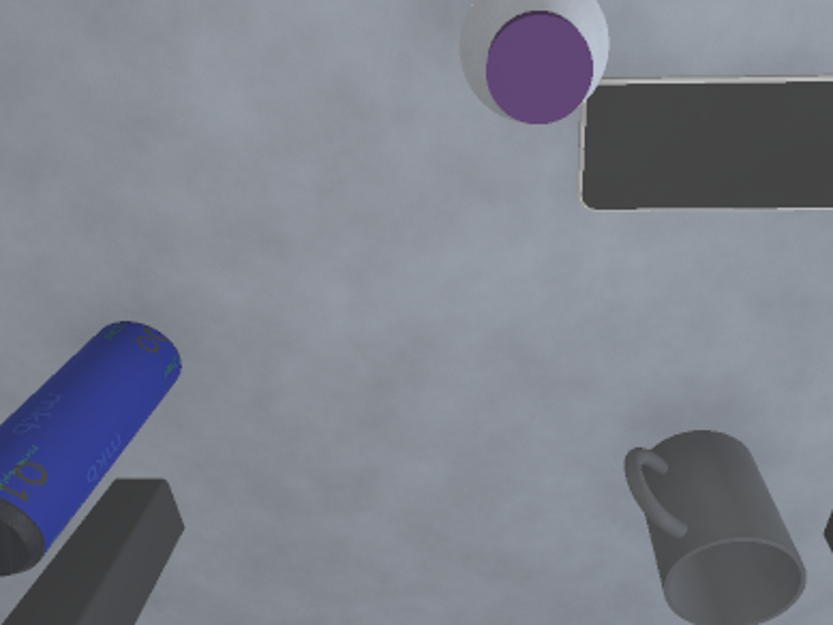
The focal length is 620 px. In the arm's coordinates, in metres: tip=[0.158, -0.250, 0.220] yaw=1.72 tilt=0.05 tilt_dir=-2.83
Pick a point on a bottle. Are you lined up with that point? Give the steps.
Bottle: pixel (534, 46)
Going straight down, the gripper lands at: (506, 121)
Error right in the image ~ 0.008 m
Error up in the image ~ 0.055 m
Image right, in the arm's axes = (cos(yaw), sin(yaw)) = (cos(1.72), sin(1.72)) = (-0.149, 0.989)
Image up, in the arm's axes = (-sin(yaw), cos(yaw)) = (-0.989, -0.149)
Move = error right * image right + error up * image up = 0.008 * (-0.149, 0.989) + 0.055 * (-0.989, -0.149) = (-0.056, 0.000) m
New position = tip + move = (0.158, -0.250) + (-0.056, 0.000) = (0.102, -0.250) m
Length of the move = sqrt((-0.056)**2 + 0.000**2) = 0.056 m
Lined up (within 0.02 m)? 0.056 >= 0.02, so no
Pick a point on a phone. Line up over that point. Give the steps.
Phone: pixel (724, 142)
Going straight down, the gripper lands at: (506, 121)
Error right in the image ~ 0.109 m
Error up in the image ~ -0.008 m
Image right, in the arm's axes = (cos(yaw), sin(yaw)) = (cos(1.72), sin(1.72)) = (-0.149, 0.989)
Image up, in the arm's axes = (-sin(yaw), cos(yaw)) = (-0.989, -0.149)
Move = error right * image right + error up * image up = 0.109 * (-0.149, 0.989) + (-0.008) * (-0.989, -0.149) = (-0.008, 0.109) m
New position = tip + move = (0.158, -0.250) + (-0.008, 0.109) = (0.150, -0.141) m
Length of the move = sqrt((-0.008)**2 + 0.109**2) = 0.109 m
Lined up already (within 0.02 m)? 0.109 >= 0.02, so no
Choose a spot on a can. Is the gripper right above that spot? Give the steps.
Can: pixel (48, 454)
Going straight down, the gripper lands at: (506, 121)
Error right in the image ~ -0.207 m
Error up in the image ~ -0.127 m
Image right, in the arm's axes = (cos(yaw), sin(yaw)) = (cos(1.72), sin(1.72)) = (-0.149, 0.989)
Image up, in the arm's axes = (-sin(yaw), cos(yaw)) = (-0.989, -0.149)
Move = error right * image right + error up * image up = -0.207 * (-0.149, 0.989) + (-0.127) * (-0.989, -0.149) = (0.156, -0.186) m
New position = tip + move = (0.158, -0.250) + (0.156, -0.186) = (0.314, -0.436) m
Length of the move = sqrt(0.156**2 + (-0.186)**2) = 0.243 m
Lined up (within 0.02 m)? 0.243 >= 0.02, so no
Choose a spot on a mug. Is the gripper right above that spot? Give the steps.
Mug: pixel (707, 514)
Going straight down, the gripper lands at: (506, 121)
Error right in the image ~ 0.113 m
Error up in the image ~ -0.205 m
Image right, in the arm's axes = (cos(yaw), sin(yaw)) = (cos(1.72), sin(1.72)) = (-0.149, 0.989)
Image up, in the arm's axes = (-sin(yaw), cos(yaw)) = (-0.989, -0.149)
Move = error right * image right + error up * image up = 0.113 * (-0.149, 0.989) + (-0.205) * (-0.989, -0.149) = (0.186, 0.142) m
New position = tip + move = (0.158, -0.250) + (0.186, 0.142) = (0.344, -0.108) m
Length of the move = sqrt(0.186**2 + 0.142**2) = 0.234 m
Lined up (within 0.02 m)? 0.234 >= 0.02, so no
